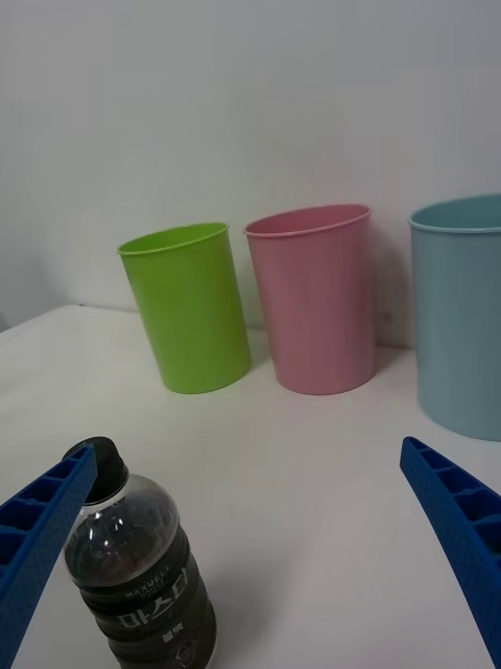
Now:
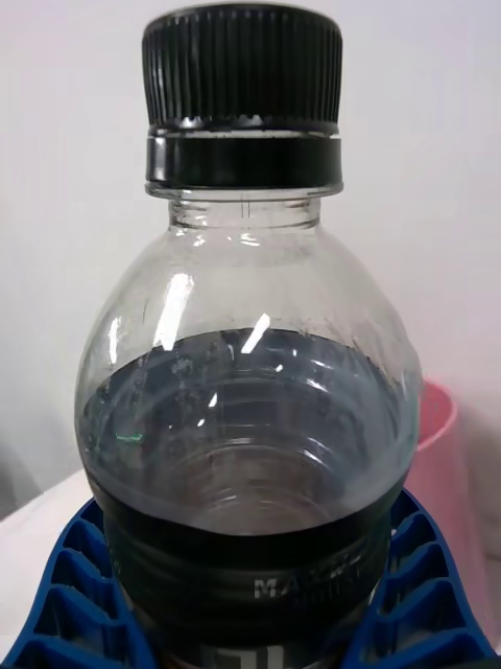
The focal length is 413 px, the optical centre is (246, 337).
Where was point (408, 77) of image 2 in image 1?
out of view
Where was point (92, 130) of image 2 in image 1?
out of view
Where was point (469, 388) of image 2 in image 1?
[387, 212]
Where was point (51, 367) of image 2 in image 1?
[41, 202]
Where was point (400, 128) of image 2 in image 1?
out of view
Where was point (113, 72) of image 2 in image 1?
out of view
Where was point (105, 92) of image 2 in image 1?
out of view
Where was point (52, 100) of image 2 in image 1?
out of view
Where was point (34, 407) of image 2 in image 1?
[18, 245]
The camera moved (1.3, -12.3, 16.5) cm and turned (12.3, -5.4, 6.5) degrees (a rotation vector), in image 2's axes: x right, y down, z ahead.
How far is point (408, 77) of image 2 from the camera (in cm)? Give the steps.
Same point in image 1: out of view, so can't triangulate
Depth: about 32.8 cm
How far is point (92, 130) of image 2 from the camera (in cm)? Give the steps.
Same point in image 1: out of view, so can't triangulate
Depth: about 54.5 cm
